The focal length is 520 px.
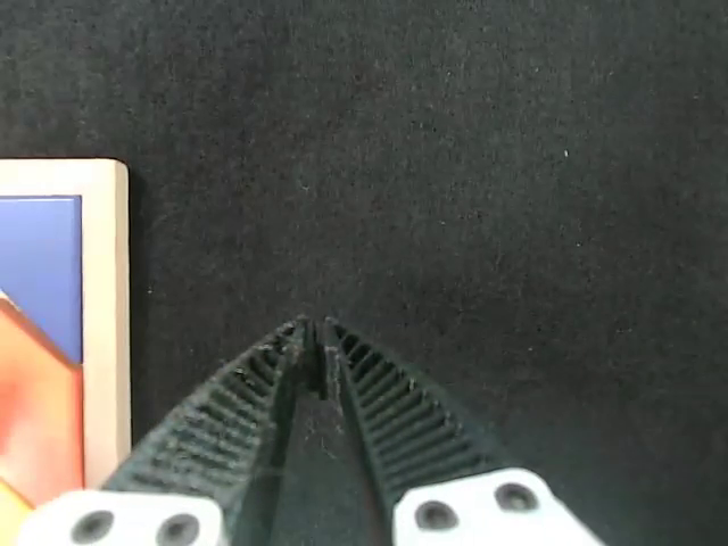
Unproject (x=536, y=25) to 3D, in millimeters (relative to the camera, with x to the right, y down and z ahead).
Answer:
(53, -72, 155)

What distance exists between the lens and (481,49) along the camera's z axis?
0.155 m

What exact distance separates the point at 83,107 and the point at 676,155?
178mm

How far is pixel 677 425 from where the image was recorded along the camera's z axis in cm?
15.4

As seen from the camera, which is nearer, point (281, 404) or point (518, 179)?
point (281, 404)

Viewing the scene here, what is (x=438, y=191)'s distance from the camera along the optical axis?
0.155 meters

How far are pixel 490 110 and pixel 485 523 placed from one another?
11.8cm

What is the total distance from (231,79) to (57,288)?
0.079 m

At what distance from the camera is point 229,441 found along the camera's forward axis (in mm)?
90

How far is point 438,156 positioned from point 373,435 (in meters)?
0.091

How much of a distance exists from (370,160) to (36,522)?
11.8 cm

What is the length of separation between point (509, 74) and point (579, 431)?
0.108m

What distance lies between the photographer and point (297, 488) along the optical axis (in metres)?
0.154

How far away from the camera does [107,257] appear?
150mm

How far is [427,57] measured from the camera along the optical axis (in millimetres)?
156

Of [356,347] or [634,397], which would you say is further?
[634,397]

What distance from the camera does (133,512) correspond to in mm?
74

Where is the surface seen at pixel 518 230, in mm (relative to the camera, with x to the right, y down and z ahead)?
(48, -10, 155)

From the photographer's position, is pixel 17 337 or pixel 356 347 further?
pixel 17 337

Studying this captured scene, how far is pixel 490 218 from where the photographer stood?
0.508 feet

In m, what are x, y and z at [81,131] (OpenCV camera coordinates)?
(-0.083, -0.040, 0.157)
